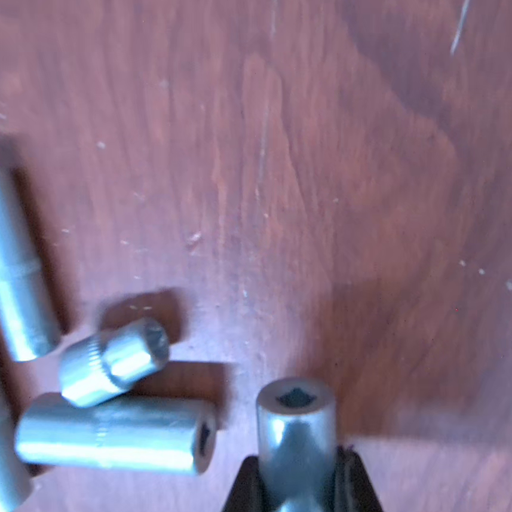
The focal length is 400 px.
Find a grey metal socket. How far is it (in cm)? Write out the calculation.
Position in the image: (123, 355)
Edge pixels: (99, 332), (126, 391)
Size in pixels = √((126 - 99)² + (391 - 332)²) = 65 px
Actual size ≈ 1.5 cm
Distance = focal length × actual size / size in pixels = 400 × 1.5 / 65 = 9.2 cm
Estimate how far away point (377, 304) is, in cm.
9.5
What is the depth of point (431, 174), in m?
0.086
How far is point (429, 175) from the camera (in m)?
0.086
